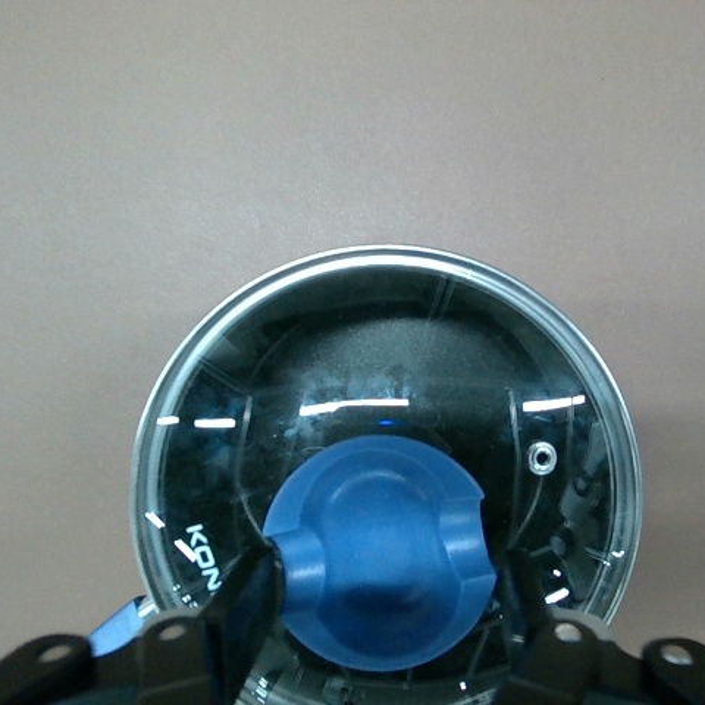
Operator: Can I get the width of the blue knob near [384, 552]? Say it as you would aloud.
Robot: five centimetres
